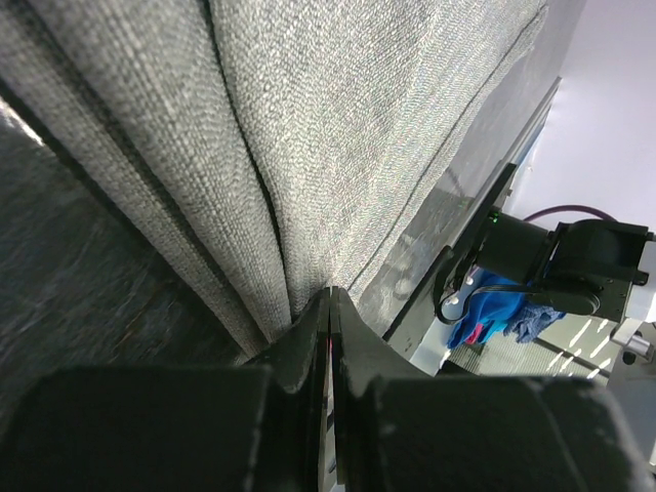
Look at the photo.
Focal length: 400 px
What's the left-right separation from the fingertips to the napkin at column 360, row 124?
0.009 m right

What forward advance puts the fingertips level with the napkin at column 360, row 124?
~0.019 m

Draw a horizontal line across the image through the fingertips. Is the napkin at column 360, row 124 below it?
no

